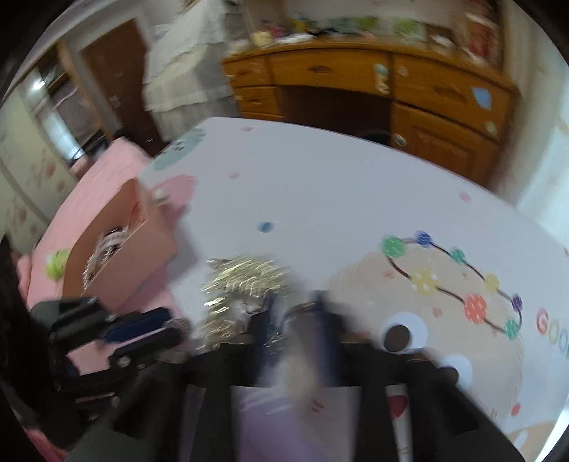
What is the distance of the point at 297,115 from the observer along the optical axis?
2.870ft

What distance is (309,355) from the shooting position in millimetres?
118

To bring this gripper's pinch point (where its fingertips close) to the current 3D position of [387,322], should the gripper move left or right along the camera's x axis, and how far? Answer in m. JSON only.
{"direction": "right", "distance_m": 0.055}

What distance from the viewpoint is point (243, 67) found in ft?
2.362

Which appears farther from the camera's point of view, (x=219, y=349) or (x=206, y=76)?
(x=206, y=76)

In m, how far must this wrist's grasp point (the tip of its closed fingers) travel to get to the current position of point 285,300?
0.012

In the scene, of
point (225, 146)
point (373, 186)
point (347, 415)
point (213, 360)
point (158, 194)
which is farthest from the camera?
point (225, 146)

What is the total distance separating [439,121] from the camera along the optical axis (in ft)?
1.392

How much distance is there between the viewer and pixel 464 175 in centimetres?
48.1

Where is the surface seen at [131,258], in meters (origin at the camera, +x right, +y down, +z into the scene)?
(-0.146, 0.013, 0.155)

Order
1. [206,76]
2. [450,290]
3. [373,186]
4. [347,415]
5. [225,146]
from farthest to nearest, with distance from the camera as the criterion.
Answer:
1. [206,76]
2. [225,146]
3. [373,186]
4. [450,290]
5. [347,415]

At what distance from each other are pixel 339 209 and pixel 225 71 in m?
1.104

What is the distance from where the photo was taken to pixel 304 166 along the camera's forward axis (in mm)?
210

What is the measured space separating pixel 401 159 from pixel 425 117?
45.2 cm

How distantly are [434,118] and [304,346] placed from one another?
2.078ft

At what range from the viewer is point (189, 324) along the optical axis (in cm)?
14.5

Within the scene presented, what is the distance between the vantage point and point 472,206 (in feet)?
0.467

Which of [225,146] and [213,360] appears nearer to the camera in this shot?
[213,360]

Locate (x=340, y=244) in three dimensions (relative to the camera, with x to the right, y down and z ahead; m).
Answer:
(0.033, 0.000, 0.154)

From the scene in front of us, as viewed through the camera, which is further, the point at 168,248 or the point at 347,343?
the point at 168,248

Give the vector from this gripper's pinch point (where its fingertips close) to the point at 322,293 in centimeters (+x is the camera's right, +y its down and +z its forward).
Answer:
(1.7, -0.5, 0.7)

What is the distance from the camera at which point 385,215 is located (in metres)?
0.159

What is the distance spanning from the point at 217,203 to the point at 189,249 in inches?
2.20

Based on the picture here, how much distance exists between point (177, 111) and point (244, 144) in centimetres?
147.6

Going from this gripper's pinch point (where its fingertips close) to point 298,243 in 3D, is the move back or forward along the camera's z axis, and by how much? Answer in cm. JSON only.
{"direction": "forward", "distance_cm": 3.3}

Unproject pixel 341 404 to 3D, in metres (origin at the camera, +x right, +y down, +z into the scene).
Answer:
(0.027, 0.091, 0.098)

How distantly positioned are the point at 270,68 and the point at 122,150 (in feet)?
3.385
